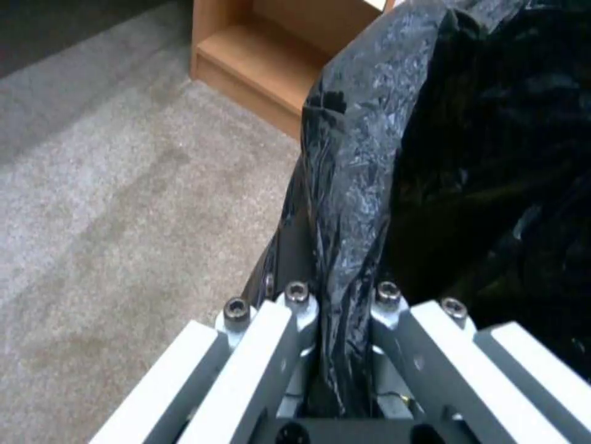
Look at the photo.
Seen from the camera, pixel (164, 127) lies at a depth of 61.7 cm.
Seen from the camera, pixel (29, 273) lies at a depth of 39.1 cm.
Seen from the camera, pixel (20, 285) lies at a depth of 38.0 cm.
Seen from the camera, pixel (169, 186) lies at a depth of 54.0 cm.
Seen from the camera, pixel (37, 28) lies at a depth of 66.4 cm.
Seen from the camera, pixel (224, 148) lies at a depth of 64.1 cm.
